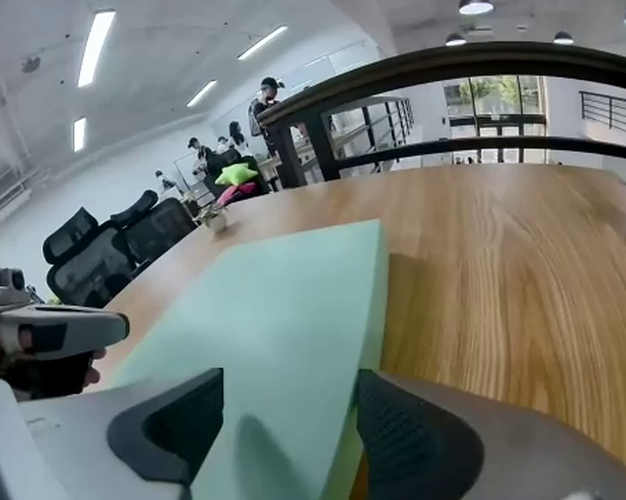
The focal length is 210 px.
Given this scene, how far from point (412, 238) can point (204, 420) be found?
260mm

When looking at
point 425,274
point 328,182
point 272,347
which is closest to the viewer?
point 272,347

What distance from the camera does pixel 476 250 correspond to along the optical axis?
19.4cm

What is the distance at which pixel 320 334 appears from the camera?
0.112 metres

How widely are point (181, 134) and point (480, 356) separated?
22.081ft

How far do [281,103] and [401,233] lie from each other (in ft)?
1.885

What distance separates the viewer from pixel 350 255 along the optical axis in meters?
0.184

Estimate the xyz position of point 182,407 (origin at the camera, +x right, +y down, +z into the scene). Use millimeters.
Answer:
(-43, 52, 50)

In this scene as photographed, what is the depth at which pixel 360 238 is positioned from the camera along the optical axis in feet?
0.664

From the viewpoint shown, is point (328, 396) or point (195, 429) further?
point (328, 396)

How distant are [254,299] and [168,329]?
0.082 m

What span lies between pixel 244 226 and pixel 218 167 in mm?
1671

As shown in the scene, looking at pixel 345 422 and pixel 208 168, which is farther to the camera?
pixel 208 168

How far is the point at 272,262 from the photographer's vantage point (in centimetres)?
18.7

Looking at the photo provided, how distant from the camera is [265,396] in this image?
9.5 centimetres

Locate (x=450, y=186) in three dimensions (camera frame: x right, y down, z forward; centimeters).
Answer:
(23.8, -11.2, 32.7)

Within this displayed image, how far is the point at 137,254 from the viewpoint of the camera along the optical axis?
957 mm

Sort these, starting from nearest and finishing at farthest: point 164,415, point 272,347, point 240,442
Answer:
point 164,415, point 240,442, point 272,347

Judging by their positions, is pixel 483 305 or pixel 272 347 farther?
pixel 483 305

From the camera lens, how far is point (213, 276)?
0.647 ft

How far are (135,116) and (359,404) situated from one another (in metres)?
6.628

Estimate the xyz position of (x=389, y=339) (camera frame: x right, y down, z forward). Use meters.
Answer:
(0.061, 0.069, 0.150)

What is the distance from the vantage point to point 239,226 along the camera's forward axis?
0.523m
